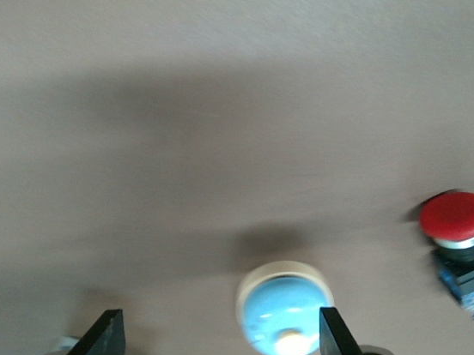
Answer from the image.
fingers -> the red-capped black button: lateral, vertical, depth? A rough figure will do. Reply in plain English. -> 13 cm to the right, 4 cm up and 3 cm forward to reach the red-capped black button.
